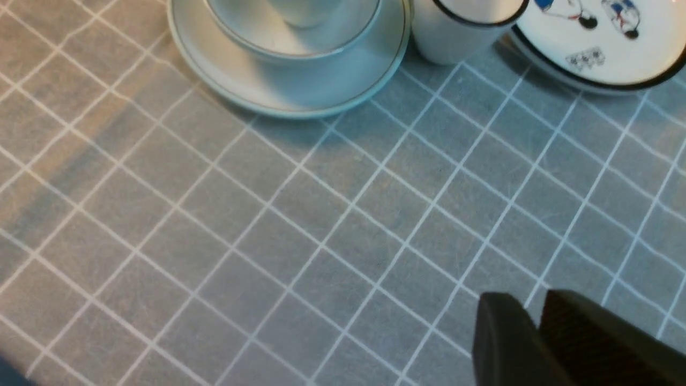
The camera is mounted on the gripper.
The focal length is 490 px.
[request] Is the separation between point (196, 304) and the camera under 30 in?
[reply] Yes.
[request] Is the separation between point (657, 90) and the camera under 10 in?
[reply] No.
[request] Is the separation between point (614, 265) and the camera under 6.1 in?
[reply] No.
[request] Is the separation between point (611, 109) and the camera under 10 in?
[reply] No.
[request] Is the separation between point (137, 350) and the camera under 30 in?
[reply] Yes.
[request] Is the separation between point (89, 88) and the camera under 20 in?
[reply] Yes.
